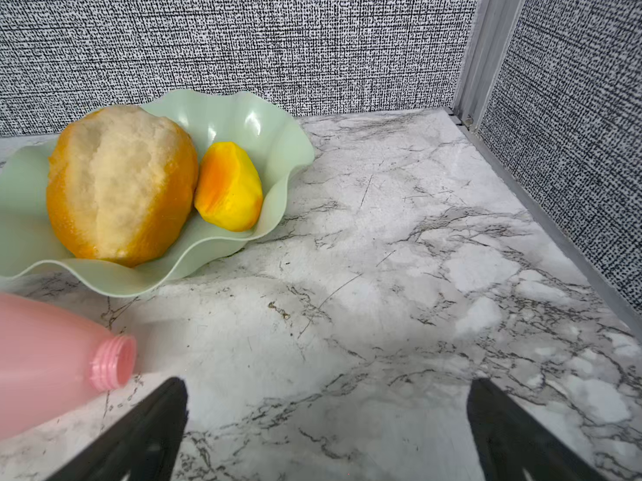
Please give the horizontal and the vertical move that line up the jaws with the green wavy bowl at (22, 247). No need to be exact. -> left: 186 mm, up: 2 mm
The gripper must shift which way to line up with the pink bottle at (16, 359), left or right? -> left
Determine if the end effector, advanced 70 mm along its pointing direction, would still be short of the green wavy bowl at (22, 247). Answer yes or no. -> yes
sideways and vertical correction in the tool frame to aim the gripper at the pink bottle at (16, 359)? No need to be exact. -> left: 147 mm, down: 23 mm
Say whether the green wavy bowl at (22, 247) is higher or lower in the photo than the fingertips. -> higher
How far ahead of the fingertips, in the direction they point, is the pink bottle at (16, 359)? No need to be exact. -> 33 mm
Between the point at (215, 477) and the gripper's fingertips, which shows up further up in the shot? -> the gripper's fingertips
